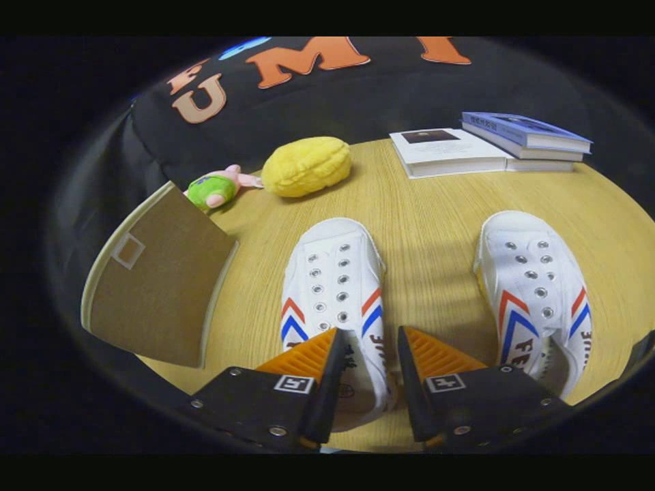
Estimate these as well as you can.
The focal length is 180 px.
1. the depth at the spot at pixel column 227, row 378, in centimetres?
6.6 centimetres
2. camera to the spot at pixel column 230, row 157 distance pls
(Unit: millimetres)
550 millimetres
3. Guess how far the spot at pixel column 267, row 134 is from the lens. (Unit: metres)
0.482 metres
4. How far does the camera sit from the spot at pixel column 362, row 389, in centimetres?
8.8 centimetres
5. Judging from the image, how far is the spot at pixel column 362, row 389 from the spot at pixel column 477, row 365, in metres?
0.069 metres
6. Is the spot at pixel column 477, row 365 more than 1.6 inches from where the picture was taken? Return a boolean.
true
